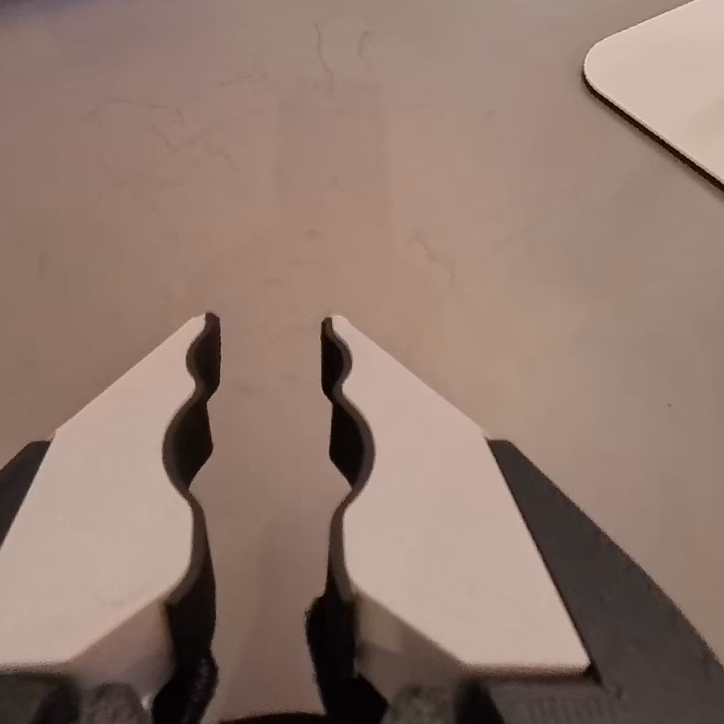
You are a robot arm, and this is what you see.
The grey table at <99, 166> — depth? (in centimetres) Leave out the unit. 27.1
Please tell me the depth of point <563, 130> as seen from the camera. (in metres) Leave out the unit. 0.286
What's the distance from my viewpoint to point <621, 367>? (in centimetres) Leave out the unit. 22.1
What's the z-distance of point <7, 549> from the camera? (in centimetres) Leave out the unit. 6.8
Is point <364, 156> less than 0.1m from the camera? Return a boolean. False
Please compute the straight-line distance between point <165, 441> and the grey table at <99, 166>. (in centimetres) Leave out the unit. 23.1
